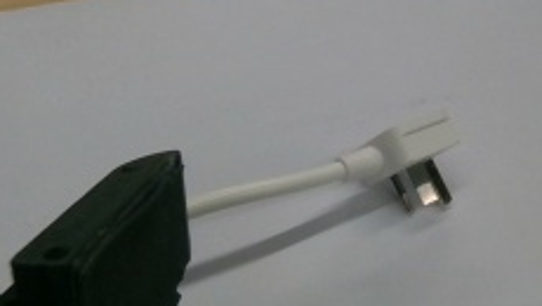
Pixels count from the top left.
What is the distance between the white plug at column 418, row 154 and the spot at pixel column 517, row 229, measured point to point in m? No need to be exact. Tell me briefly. I get 0.06 m.
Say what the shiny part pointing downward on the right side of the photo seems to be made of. The shiny part seems to be made of metal.
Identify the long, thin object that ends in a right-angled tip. It is a cable with a right-angled connector on its end.
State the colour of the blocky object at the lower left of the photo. The blocky object at the lower left is black.
